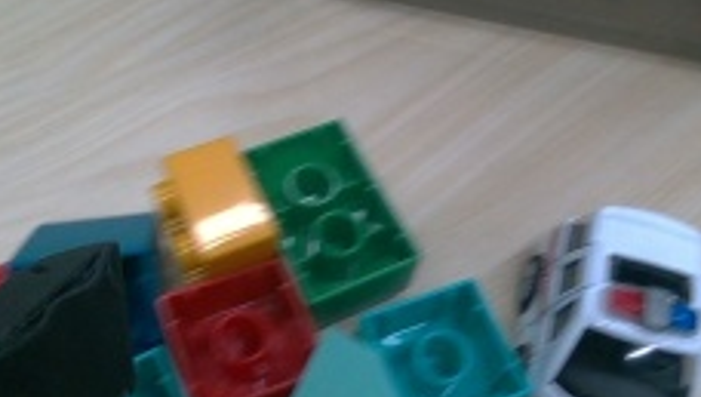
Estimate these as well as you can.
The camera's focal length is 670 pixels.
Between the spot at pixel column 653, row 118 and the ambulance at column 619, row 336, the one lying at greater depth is the spot at pixel column 653, row 118.
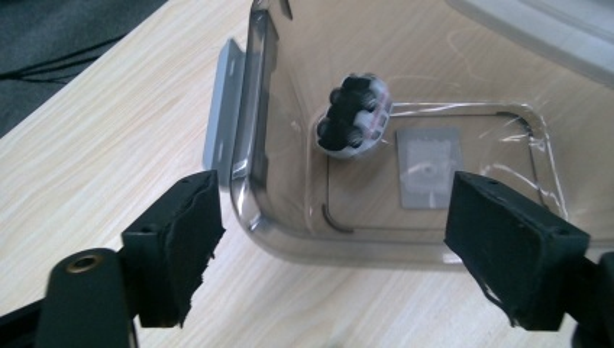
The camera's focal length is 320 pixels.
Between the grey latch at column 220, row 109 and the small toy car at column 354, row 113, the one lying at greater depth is the small toy car.
